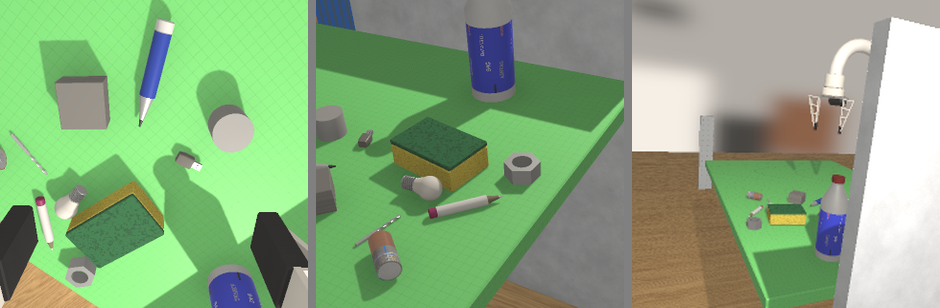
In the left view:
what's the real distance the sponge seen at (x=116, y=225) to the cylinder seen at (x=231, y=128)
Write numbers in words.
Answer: Seventeen centimetres
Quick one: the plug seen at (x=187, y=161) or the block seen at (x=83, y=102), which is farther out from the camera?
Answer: The plug
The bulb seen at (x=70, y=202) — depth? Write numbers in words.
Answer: Thirty-eight centimetres
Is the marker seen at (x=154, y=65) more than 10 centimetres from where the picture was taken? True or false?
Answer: True
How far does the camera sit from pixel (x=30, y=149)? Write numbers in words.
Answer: Thirty-eight centimetres
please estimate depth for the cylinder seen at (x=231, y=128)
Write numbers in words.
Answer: Thirty-three centimetres
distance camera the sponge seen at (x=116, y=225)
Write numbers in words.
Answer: Thirty-eight centimetres
